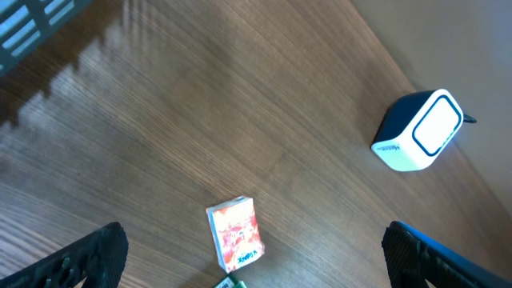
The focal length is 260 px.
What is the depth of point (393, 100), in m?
0.475
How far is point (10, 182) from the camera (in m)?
0.230
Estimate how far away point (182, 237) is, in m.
0.296
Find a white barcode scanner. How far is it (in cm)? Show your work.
Pixel: (424, 118)
Opposite edges: (387, 164), (446, 90)
Size in the image = √((446 − 387)² + (164 − 90)²) = 95 px
Real size ≈ 14.3 cm
Depth = focal length × real size / size in the image = 260 × 14.3 / 95 = 39.1 cm
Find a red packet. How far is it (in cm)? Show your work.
Pixel: (232, 216)
Opposite edges: (228, 202), (244, 265)
Size in the image = √((244 − 228)² + (265 − 202)²) = 65 px
Real size ≈ 7.4 cm
Depth = focal length × real size / size in the image = 260 × 7.4 / 65 = 29.6 cm
